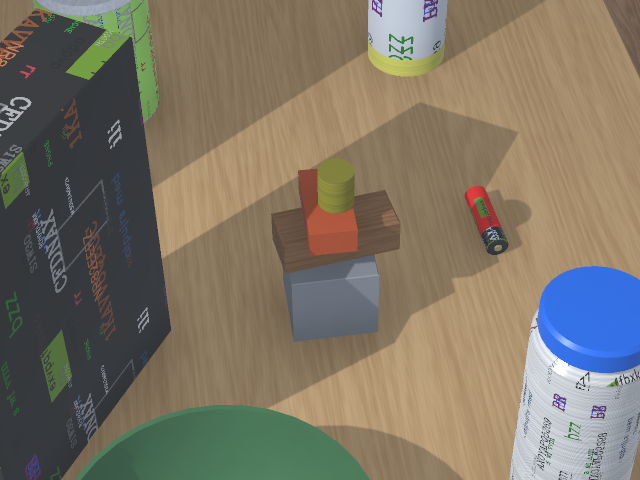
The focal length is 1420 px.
What's the camera's distance to the block at (x=324, y=223)?
[A] 786mm [B] 367mm [C] 1683mm [D] 171mm
Answer: A
For the log: distance between the spot at (x=622, y=430) and the cylinder at (x=336, y=185)?
[A] 424mm [B] 205mm [C] 609mm [D] 295mm
Answer: B
Which lies at a shorter distance from the camera: the cylinder at (x=336, y=185) or the battery at (x=486, y=220)?
[A] the battery [B] the cylinder
Answer: B
How far back from the lens is the spot at (x=5, y=18)?
[A] 1589mm [B] 1071mm
Answer: B
camera to the spot at (x=399, y=10) distance pls
[A] 976mm [B] 1764mm [C] 5762mm [D] 3188mm
Answer: A
From the camera, how far is the spot at (x=116, y=470)?
[A] 417mm [B] 1254mm [C] 723mm
Answer: C
Checking: how far is the spot at (x=568, y=467) from my camera right now?
[A] 702mm [B] 1469mm
Answer: A
Say the depth of the spot at (x=409, y=404).
[A] 810mm [B] 401mm
Answer: A
